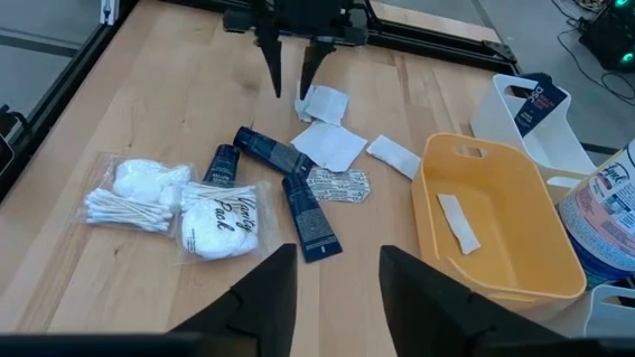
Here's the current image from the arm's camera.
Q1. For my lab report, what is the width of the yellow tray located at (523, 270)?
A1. 6.4 inches

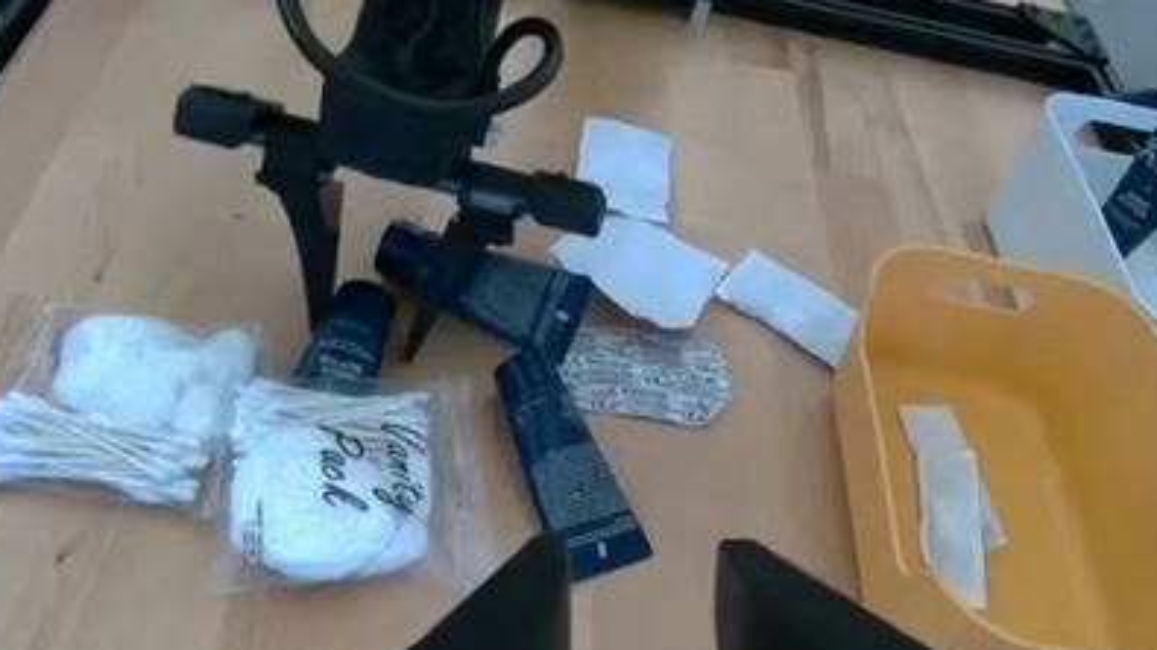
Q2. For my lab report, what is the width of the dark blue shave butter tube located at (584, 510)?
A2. 1.3 inches

